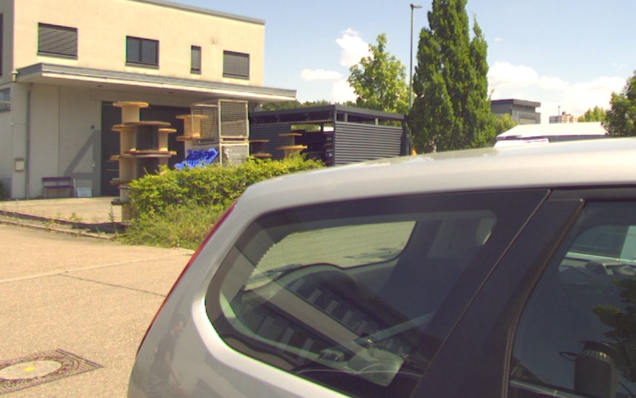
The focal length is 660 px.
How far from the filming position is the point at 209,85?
29.7m

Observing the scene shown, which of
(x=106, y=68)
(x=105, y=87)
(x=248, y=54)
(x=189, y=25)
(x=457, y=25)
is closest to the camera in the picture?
(x=457, y=25)

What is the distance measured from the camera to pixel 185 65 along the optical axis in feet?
106

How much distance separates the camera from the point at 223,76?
33.9m

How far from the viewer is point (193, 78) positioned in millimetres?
32627

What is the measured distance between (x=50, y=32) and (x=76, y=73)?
372cm

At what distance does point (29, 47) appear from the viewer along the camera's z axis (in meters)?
27.7

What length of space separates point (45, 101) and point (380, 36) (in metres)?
16.5

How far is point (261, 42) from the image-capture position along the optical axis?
3513 centimetres

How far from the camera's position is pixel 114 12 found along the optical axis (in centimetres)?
2991

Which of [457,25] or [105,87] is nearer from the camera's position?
[457,25]

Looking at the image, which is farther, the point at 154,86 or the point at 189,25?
the point at 189,25

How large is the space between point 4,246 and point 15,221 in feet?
21.8

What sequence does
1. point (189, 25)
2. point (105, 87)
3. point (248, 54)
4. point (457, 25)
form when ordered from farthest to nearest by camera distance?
point (248, 54)
point (189, 25)
point (105, 87)
point (457, 25)

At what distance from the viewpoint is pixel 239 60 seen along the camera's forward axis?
113 feet

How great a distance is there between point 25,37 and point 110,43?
3627 mm

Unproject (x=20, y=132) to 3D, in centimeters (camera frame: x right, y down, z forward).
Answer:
(-1219, -269, 2764)

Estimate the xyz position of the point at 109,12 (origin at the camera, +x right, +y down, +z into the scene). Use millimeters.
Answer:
(-9335, -8163, 29699)

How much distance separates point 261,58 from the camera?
35178 millimetres

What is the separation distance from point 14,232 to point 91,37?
1471cm

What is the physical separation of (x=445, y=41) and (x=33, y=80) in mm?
16288

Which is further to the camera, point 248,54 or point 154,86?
point 248,54

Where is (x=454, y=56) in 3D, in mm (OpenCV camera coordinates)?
(5571, -5641, 26153)
